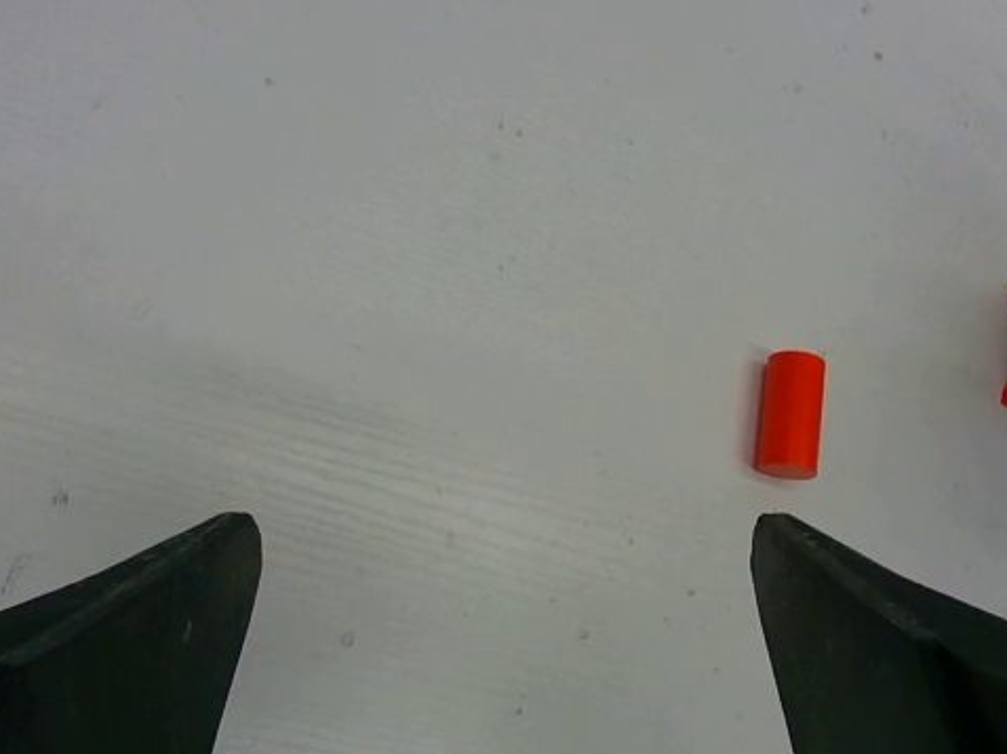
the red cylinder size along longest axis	5.4 centimeters
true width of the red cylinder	2.4 centimeters
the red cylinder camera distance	34.0 centimeters
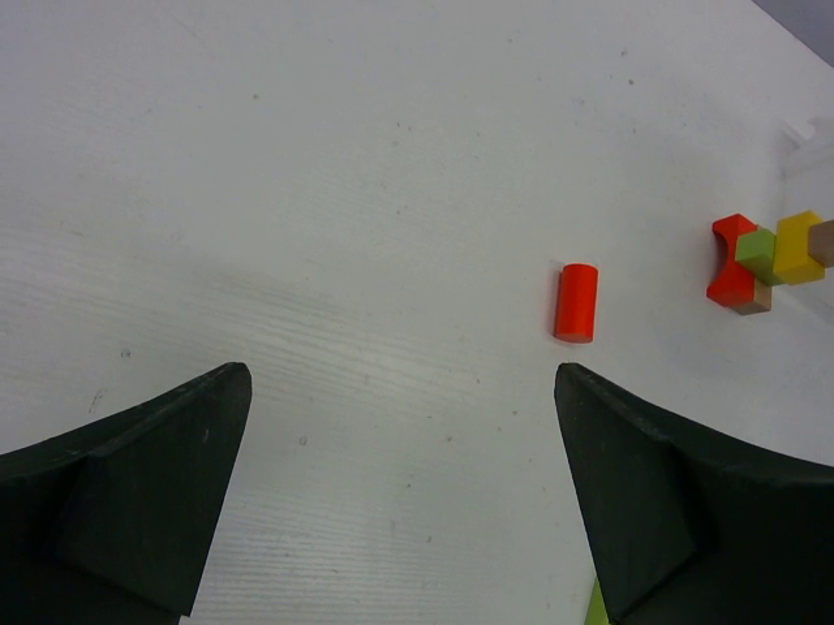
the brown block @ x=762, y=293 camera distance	42.7 centimeters
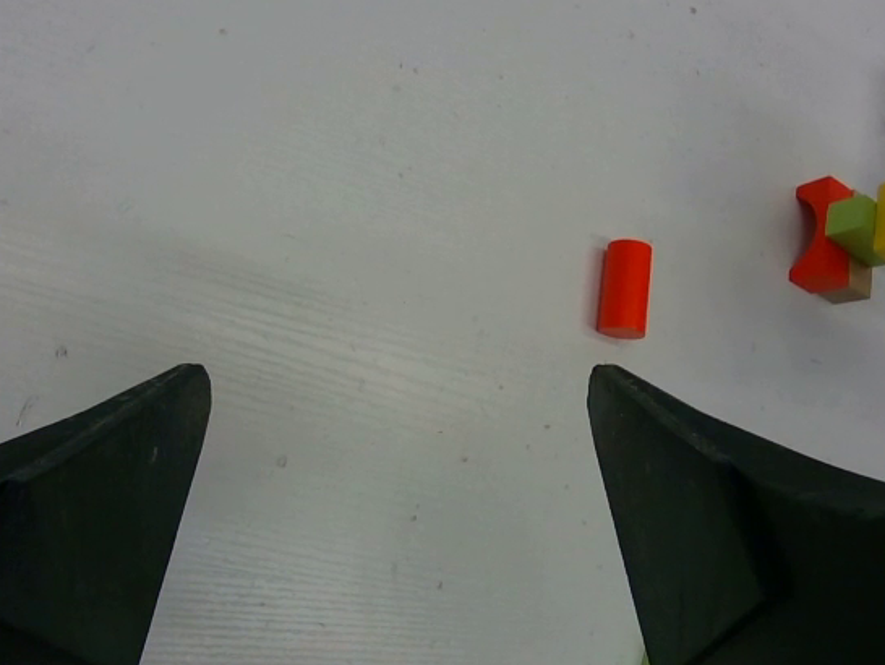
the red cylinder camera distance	33.8 centimeters
